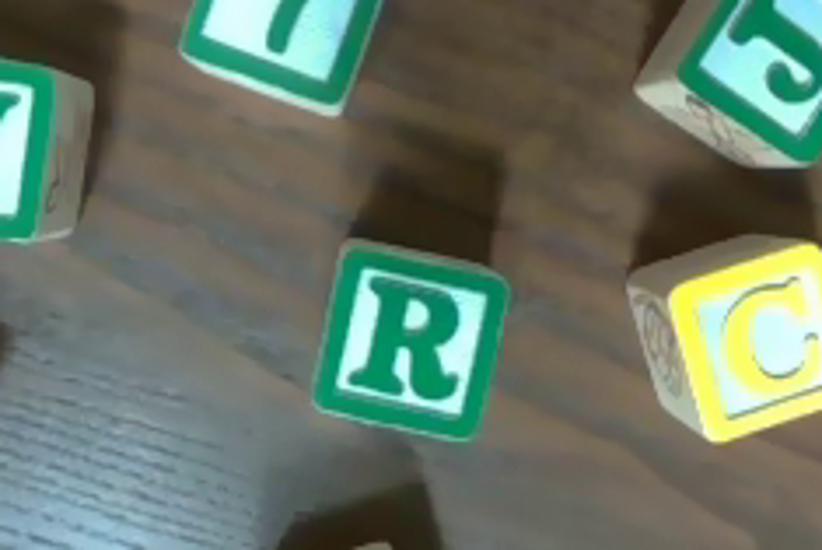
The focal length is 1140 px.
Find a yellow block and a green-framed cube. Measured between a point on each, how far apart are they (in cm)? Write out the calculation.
Yellow block: pixel (767, 362), depth ≈ 20.2 cm
Green-framed cube: pixel (288, 8), depth ≈ 19.3 cm
Gap in the image plane ≈ 10.4 cm
Depth gap = 20.2 - 19.3 = 0.9 cm
Distance = √(gap in the image plane² + depth gap²) = √(10.4² + 0.9²) = 10.4 cm
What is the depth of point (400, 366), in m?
0.199
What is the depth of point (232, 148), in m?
0.224
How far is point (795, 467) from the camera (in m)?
0.236
